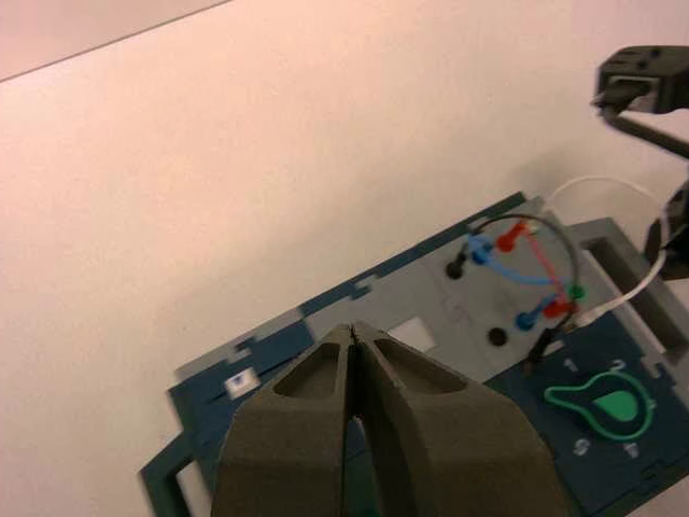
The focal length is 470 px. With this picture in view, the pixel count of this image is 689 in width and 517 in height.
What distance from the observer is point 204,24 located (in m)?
0.542

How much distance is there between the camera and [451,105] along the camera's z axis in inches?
19.78

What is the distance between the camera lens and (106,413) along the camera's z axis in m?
0.395

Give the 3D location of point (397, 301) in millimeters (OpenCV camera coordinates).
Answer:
(37, 30, 330)

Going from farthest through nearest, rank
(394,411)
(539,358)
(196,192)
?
(196,192), (539,358), (394,411)

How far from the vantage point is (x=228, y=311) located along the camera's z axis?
16.78 inches

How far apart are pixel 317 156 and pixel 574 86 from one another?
286 mm

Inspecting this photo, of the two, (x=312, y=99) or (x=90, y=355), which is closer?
(x=90, y=355)

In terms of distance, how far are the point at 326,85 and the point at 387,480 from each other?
47.3 centimetres

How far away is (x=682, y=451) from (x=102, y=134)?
0.570 metres

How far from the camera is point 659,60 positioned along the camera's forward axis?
0.908 feet

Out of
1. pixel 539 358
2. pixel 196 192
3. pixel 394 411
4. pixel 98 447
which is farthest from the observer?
pixel 196 192

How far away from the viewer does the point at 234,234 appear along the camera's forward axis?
453 mm

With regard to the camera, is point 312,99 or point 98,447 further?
point 312,99

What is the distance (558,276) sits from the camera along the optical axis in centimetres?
33.5

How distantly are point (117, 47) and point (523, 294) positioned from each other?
516mm

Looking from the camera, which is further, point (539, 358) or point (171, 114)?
point (171, 114)

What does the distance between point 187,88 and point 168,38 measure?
0.080 m

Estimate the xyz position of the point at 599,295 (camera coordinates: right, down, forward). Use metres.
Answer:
(0.177, 0.026, 0.332)

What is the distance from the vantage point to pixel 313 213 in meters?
0.460

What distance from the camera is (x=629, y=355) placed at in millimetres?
318

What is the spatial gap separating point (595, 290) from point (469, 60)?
308mm

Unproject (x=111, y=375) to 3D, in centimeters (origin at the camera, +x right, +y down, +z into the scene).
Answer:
(-20.9, 10.5, 40.6)
